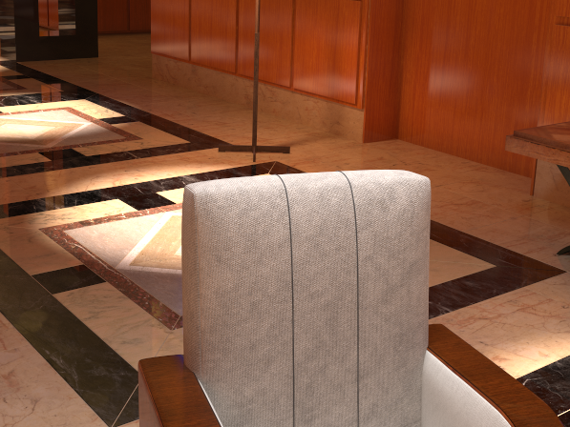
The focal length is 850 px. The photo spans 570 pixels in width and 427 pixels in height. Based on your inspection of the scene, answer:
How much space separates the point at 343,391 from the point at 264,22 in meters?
5.43

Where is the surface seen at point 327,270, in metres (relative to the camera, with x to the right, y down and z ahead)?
(0.09, 0.12, 1.78)

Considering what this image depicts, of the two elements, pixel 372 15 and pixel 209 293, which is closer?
pixel 209 293

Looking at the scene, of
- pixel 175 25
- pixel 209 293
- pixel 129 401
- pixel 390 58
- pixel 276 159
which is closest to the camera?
pixel 209 293

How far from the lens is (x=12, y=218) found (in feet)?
14.4

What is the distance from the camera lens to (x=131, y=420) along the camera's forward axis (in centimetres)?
267

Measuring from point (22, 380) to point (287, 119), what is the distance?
4377mm

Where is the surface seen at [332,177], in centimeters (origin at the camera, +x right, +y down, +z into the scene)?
(10, -8, 182)

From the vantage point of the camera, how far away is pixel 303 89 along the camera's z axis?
21.8 feet

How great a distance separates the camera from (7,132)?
20.4ft

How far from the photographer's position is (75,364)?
118 inches

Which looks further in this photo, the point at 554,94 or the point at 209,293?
the point at 554,94

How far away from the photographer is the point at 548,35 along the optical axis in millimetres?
4765

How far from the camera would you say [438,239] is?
4307 millimetres

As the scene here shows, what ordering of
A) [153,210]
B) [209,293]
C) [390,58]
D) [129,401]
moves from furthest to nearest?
[390,58] → [153,210] → [129,401] → [209,293]

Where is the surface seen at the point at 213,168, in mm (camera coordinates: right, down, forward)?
(-461, -294, 5453)

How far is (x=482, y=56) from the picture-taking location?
221 inches

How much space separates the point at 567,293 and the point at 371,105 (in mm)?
2794

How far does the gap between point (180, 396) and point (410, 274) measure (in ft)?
1.81

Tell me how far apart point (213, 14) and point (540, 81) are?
332 cm

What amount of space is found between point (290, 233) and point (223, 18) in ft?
19.5

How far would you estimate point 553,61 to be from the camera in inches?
187
